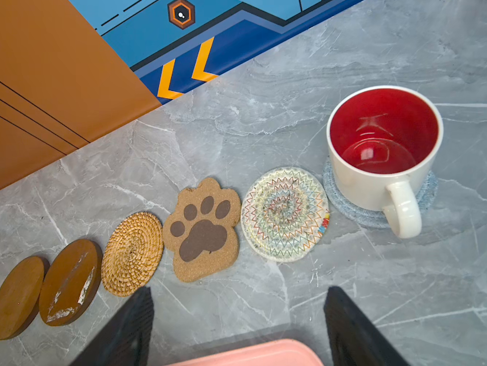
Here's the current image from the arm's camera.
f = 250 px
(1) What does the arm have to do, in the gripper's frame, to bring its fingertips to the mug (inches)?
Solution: 5.7 inches to the right; 0.2 inches up; 6.7 inches forward
